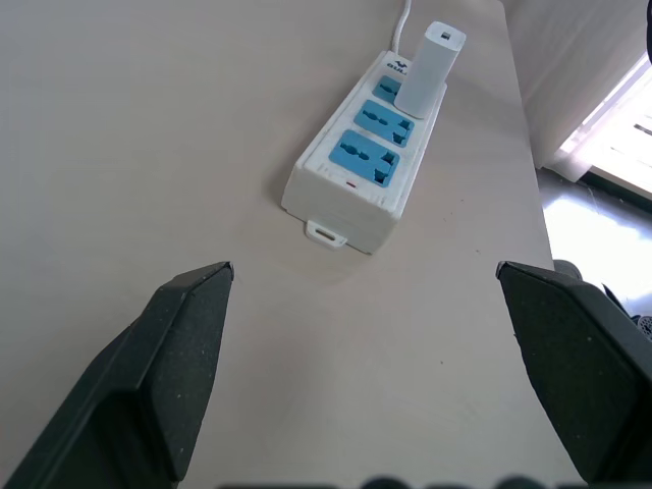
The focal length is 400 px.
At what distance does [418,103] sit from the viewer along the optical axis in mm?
240

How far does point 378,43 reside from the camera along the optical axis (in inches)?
15.13

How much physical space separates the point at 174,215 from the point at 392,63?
19.1 cm

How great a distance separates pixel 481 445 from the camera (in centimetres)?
16.5

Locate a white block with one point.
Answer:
(430, 67)

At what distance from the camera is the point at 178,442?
6.8 cm

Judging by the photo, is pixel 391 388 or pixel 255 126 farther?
pixel 255 126

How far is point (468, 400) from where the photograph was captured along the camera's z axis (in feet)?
0.577

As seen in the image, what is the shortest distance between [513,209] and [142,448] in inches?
10.91

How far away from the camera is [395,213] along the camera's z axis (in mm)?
189

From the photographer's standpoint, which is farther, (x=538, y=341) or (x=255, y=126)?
(x=255, y=126)

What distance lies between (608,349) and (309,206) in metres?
0.153

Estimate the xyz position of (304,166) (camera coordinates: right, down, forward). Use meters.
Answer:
(-0.010, -0.037, 0.187)

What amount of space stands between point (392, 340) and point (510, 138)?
9.85 inches

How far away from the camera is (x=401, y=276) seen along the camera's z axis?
211 mm

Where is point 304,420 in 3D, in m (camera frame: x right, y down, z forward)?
(-0.008, 0.065, 0.150)

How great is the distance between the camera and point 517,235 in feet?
0.862
